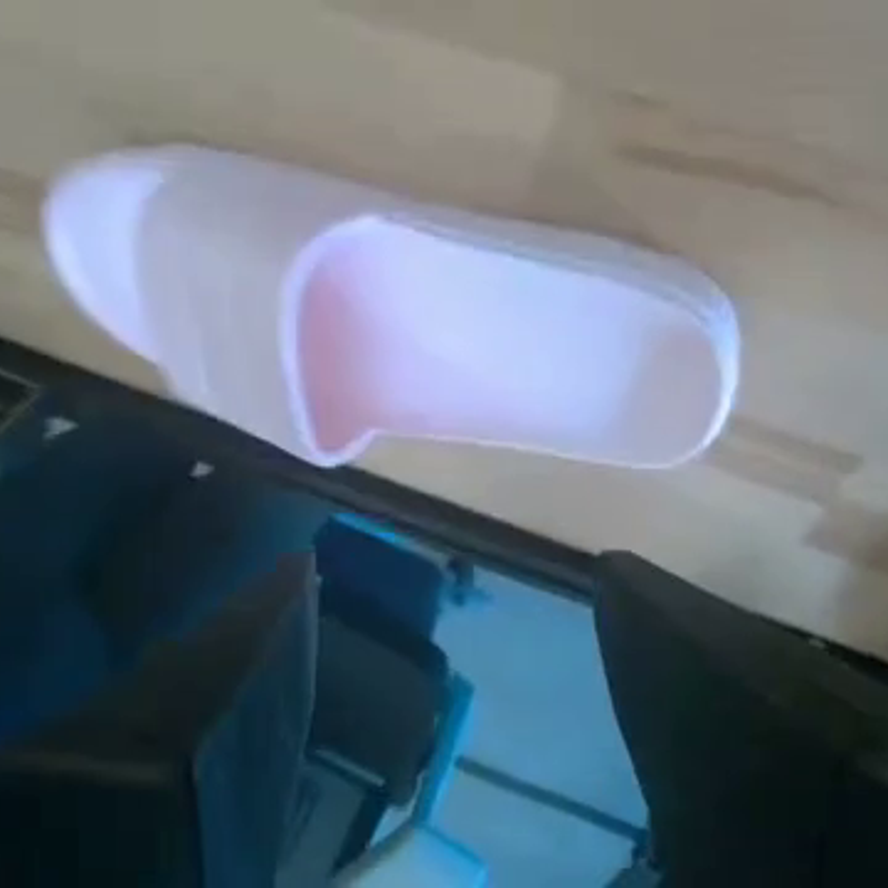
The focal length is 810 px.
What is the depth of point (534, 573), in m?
0.337
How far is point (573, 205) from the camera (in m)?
0.251
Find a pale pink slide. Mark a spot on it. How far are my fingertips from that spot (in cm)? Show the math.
Where the fingertips would meet: pixel (472, 581), depth ~ 10.9 cm
Pale pink slide: pixel (349, 312), depth ~ 26.8 cm
Forward = object depth - fingertip depth = 26.8 - 10.9 = 15.9 cm
Right of the fingertips ~ -2.6 cm
Down from the fingertips ~ -6.3 cm
Straight-line distance = sqrt(forward**2 + right**2 + down**2) = sqrt(15.9**2 + (-2.6)**2 + (-6.3)**2) = 17.3 cm
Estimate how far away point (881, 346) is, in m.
0.240
